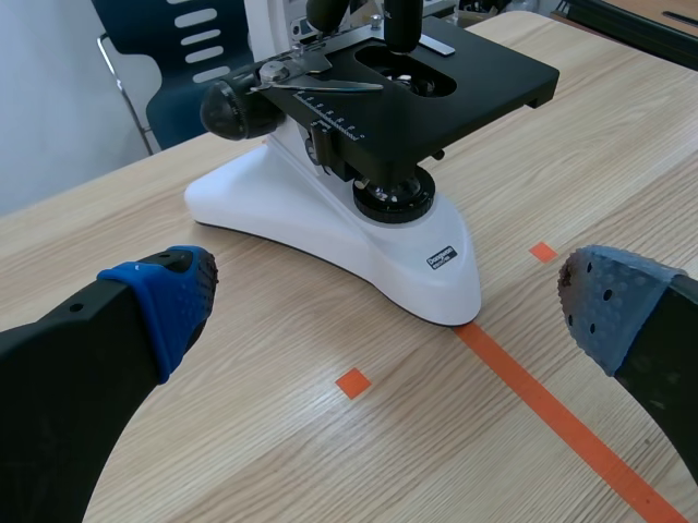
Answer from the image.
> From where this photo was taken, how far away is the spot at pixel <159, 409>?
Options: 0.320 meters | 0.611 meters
0.320 meters
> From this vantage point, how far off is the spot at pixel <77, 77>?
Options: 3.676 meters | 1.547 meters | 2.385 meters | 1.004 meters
1.004 meters
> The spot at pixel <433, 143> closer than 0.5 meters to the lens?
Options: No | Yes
Yes
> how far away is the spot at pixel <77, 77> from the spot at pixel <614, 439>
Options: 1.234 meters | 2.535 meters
1.234 meters
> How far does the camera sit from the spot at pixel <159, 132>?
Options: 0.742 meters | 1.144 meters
1.144 meters
